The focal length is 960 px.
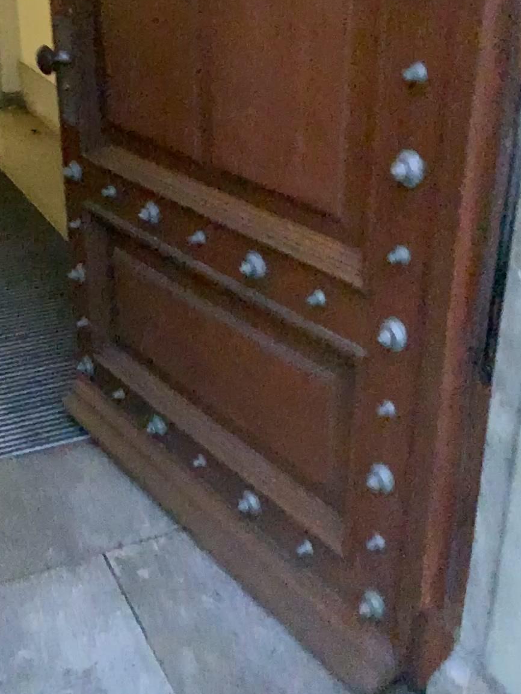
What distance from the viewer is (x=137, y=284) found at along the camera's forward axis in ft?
8.02

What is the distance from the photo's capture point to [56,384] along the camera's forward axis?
10.00 ft

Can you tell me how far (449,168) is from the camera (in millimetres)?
1433

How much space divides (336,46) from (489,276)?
47cm

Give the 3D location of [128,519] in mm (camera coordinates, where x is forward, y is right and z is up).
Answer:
(2457, -334, -435)

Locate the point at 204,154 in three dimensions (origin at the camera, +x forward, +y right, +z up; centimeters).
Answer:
(202, -12, 41)

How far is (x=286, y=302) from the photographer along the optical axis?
190 centimetres

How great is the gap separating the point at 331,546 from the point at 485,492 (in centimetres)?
51

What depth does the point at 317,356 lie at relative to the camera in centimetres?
189

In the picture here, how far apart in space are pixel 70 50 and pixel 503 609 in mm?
1592

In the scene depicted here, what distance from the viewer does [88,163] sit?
7.90ft

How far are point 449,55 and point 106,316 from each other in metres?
1.46

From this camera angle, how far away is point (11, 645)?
205cm

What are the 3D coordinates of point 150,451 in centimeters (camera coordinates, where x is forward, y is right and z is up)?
(253, -29, -27)

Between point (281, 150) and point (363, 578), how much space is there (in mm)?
864

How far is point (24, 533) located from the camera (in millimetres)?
2387

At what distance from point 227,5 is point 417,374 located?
0.79 meters

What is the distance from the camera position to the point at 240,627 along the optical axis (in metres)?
2.12
